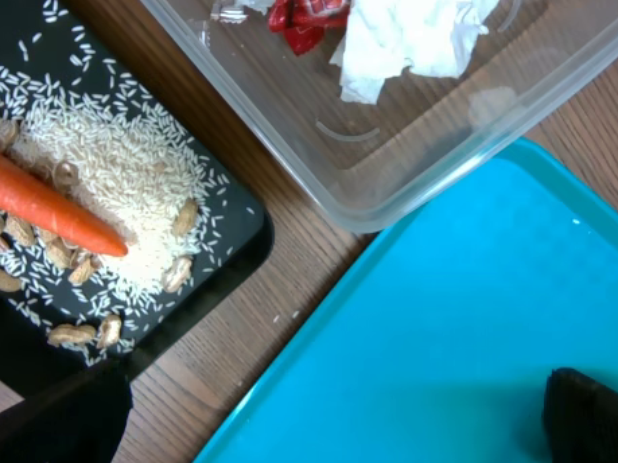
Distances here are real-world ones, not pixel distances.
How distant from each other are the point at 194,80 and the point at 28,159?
0.11 meters

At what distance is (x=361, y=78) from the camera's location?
21.9cm

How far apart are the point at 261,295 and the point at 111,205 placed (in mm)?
107

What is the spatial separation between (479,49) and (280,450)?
0.30 m

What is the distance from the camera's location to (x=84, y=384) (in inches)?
3.25

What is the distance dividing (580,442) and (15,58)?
1.015 ft

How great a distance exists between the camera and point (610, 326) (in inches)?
11.61

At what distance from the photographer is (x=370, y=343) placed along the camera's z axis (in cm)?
30.0

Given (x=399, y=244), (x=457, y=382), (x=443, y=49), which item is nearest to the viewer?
(x=443, y=49)

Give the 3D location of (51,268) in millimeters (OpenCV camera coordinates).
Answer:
(-162, 23, 286)

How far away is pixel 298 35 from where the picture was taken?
235 mm

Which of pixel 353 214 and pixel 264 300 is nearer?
pixel 353 214

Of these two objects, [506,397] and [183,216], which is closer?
[183,216]

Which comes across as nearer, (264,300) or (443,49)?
(443,49)

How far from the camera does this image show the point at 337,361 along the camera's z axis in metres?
0.30

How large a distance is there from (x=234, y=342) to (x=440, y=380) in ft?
0.49

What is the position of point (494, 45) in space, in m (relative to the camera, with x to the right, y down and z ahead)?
(0.110, -0.111, 0.251)

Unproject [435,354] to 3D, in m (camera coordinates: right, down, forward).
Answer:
(0.089, 0.087, 0.302)

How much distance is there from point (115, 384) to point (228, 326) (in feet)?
0.69

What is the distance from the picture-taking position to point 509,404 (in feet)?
1.02

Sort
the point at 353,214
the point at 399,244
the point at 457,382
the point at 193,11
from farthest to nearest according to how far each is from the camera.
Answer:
the point at 457,382
the point at 399,244
the point at 193,11
the point at 353,214

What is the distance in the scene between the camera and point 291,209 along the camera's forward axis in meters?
0.28

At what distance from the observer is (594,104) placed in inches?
10.18
